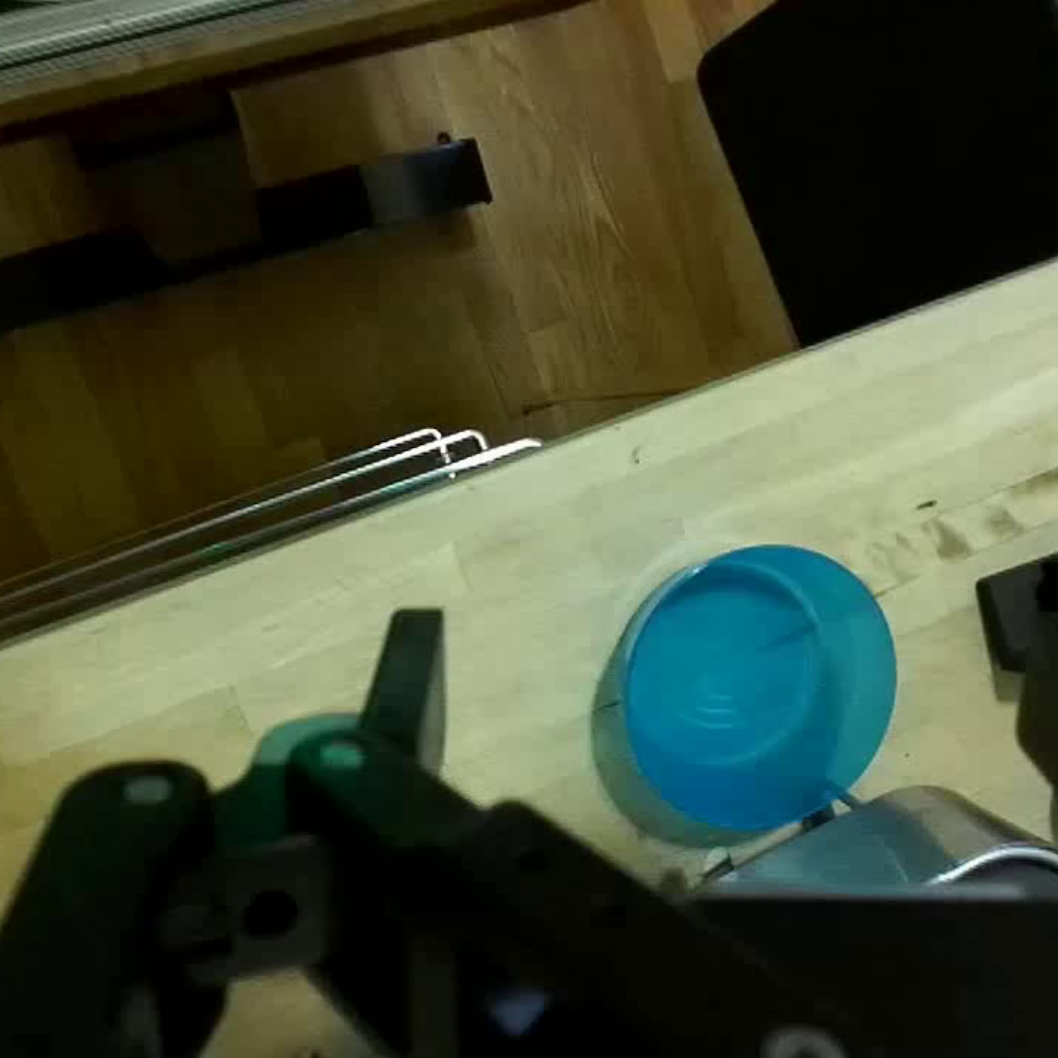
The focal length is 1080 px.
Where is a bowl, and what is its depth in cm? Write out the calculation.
Location: (754, 692)
Endpoints: (747, 832), (761, 546)
Size in pixels = sqrt((761 - 747)^2 + (832 - 546)^2) = 286 px
Physical size ≈ 11.9 cm
Depth = focal length * physical size / size in pixels = 1080 * 11.9 / 286 = 44.9 cm
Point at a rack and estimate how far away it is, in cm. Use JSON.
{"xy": [872, 845], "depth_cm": 40.8}
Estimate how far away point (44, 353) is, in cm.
125.7
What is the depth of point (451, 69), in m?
1.305
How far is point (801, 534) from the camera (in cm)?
47.7
